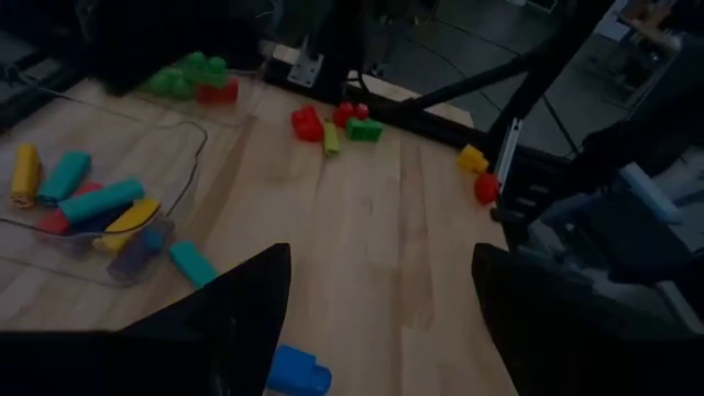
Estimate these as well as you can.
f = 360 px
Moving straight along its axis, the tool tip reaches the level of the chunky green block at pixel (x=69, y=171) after 29.1 centimeters.
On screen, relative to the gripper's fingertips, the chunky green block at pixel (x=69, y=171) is higher.
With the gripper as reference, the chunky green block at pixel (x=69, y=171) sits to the left.
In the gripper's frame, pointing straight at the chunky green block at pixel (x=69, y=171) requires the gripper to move down.
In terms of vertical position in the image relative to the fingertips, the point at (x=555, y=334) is further down.
